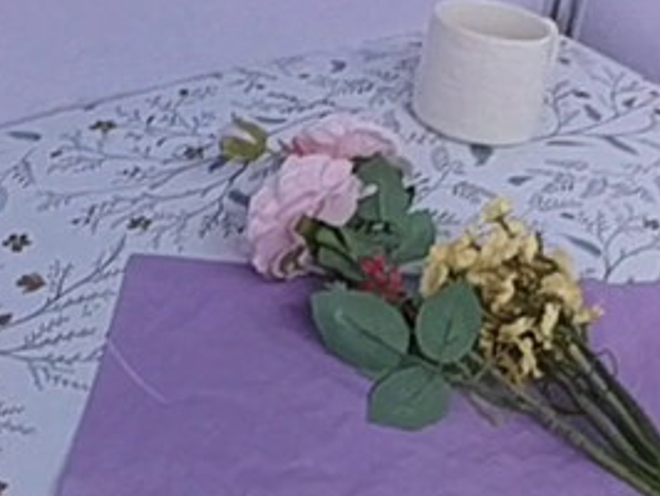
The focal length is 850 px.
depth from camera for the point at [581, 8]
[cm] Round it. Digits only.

88

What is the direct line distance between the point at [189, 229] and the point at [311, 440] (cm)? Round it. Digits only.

17

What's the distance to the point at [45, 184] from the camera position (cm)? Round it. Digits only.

52

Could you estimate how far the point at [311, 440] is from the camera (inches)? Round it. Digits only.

15

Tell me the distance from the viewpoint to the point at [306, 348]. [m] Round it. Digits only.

0.42

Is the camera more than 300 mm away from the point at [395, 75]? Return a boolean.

True

